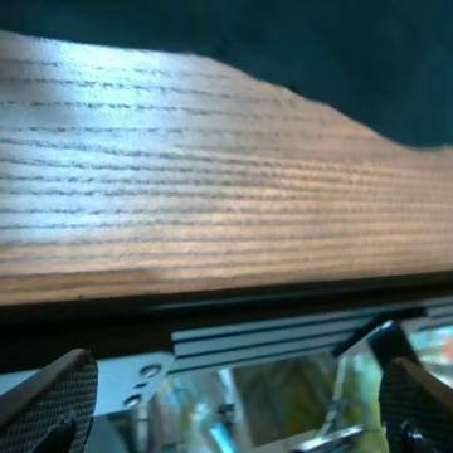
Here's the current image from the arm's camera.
Input: How far should you strafe to line up with the large plain black soft-fabric garment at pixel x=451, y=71?
Output: Right by 63 millimeters.
Input: how far do I still have to push forward to be even with the large plain black soft-fabric garment
Output: 57 millimeters.
Input: What is the vertical displacement of the large plain black soft-fabric garment from the gripper axis in the gripper frame?
Output: Up by 61 millimeters.
